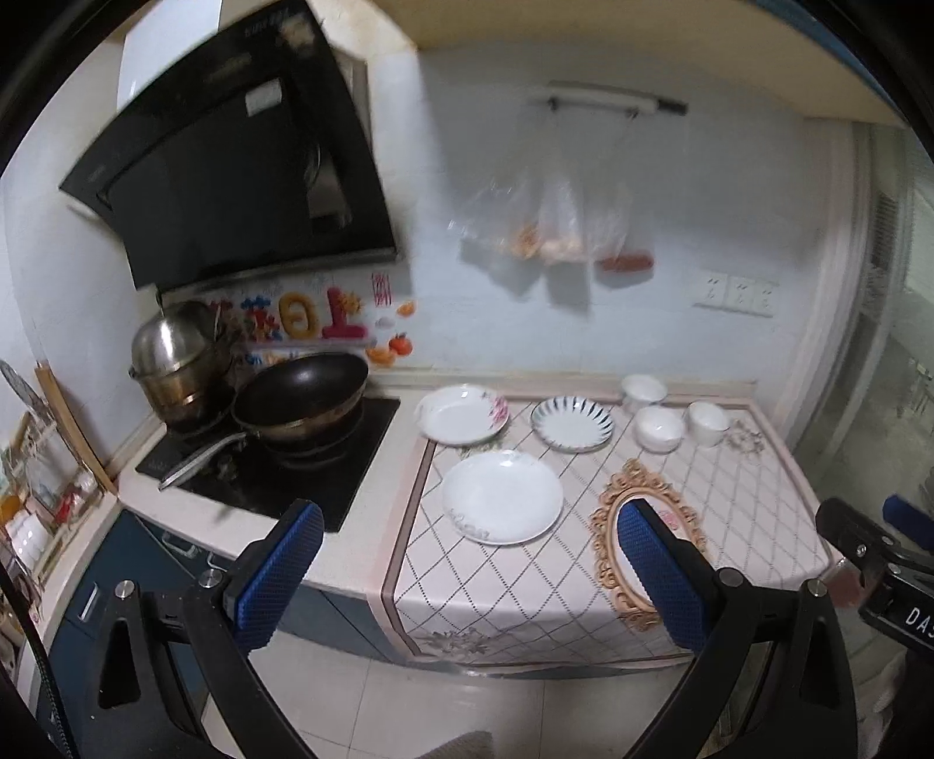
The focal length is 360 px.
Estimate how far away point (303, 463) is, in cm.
66.0
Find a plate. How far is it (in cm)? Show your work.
Pixel: (497, 496)
Edges: (441, 498), (563, 498)
Size in the image = 563 - 441 = 122 px
Actual size ≈ 20.3 cm
Depth = focal length × actual size / size in the image = 360 × 20.3 / 122 = 59.9 cm
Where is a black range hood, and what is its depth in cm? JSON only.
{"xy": [238, 162], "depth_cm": 42.7}
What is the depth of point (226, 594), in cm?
6.4
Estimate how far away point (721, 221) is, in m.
0.571
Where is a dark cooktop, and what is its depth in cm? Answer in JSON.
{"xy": [244, 475], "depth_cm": 64.4}
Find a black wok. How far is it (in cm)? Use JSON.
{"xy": [293, 404], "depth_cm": 75.7}
